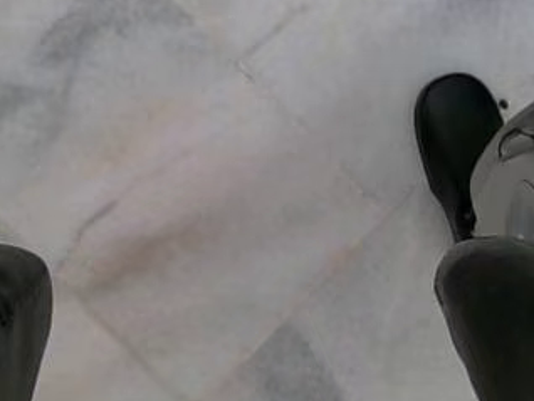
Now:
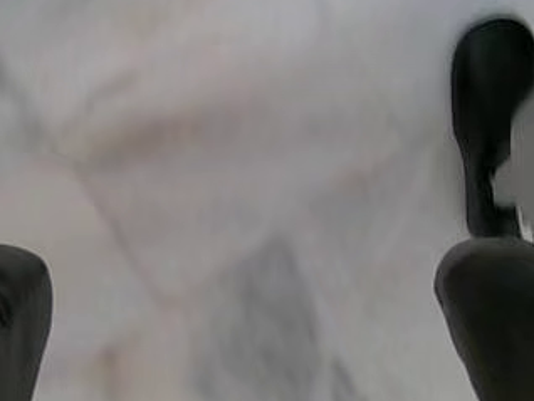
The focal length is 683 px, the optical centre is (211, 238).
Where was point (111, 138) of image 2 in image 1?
[106, 263]
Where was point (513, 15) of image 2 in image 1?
[459, 69]
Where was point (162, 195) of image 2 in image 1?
[166, 306]
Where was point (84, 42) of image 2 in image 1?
[61, 179]
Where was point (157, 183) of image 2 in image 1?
[158, 296]
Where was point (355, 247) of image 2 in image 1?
[361, 318]
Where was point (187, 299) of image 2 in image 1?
[212, 399]
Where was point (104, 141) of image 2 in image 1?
[100, 267]
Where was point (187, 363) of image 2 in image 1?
out of view
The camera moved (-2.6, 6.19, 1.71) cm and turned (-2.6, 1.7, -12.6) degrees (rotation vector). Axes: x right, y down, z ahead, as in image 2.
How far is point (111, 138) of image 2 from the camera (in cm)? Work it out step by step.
Match in image 1: (106, 263)
Lens distortion: small
With the camera's turn undone = (106, 263) rotated by (2.6, -1.7, 12.6) degrees = (86, 206)
Parallax in y = 206 - 138 = 68 px
Pixels from centre = 206 - 238 = -32 px
Depth = (focal length * move down - pixels from centre * move ahead) / parallax = (683 * 6.19 - (-32) * 1.71) / 68 = (4227.77 - (-54.72)) / 68 = 4282.49 / 68 = 63.0 cm
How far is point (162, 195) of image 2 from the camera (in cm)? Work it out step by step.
Match in image 1: (166, 306)
Lens distortion: small
With the camera's turn undone = (166, 306) rotated by (2.6, -1.7, 12.6) degrees = (136, 262)
Parallax in y = 262 - 195 = 67 px
Pixels from centre = 262 - 238 = 24 px
Depth = (focal length * move down - pixels from centre * move ahead) / parallax = (683 * 6.19 - 24 * 1.71) / 67 = (4227.77 - 41.04) / 67 = 4186.73 / 67 = 62.5 cm
